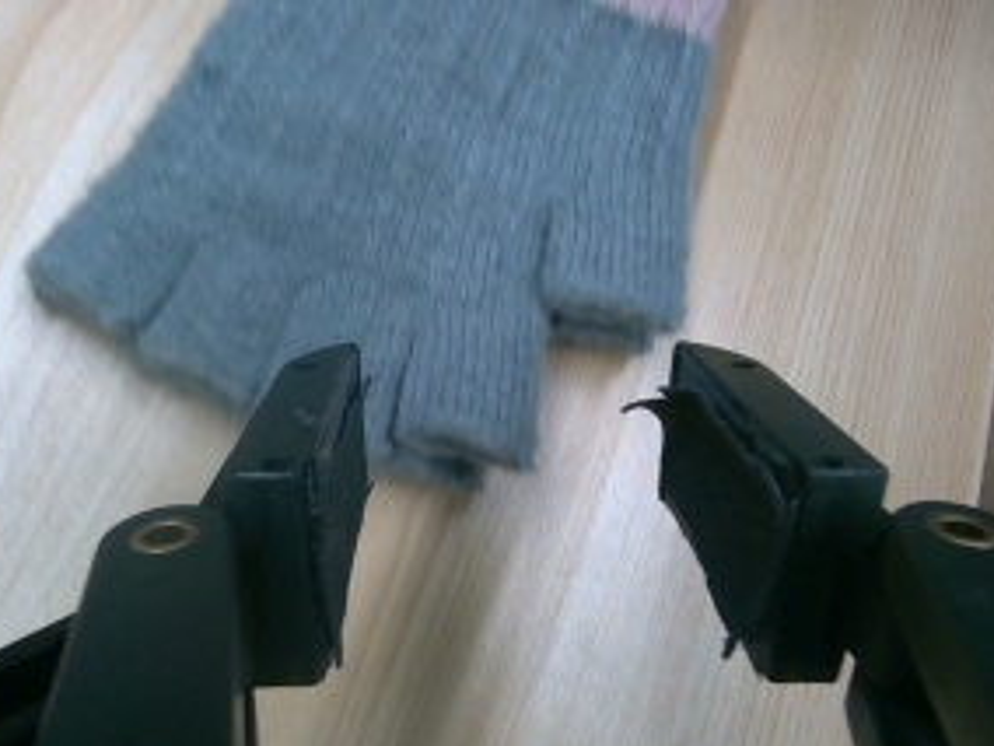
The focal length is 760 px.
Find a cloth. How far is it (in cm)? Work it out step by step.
Pixel: (400, 180)
Opposite edges: (43, 243), (684, 243)
Apparent size = 684 − 43 = 641 px
Actual size ≈ 12.8 cm
Depth = focal length × actual size ÷ apparent size = 760 × 12.8 ÷ 641 = 15.2 cm
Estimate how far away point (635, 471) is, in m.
0.16
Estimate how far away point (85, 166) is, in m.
0.15
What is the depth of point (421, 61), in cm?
17.0
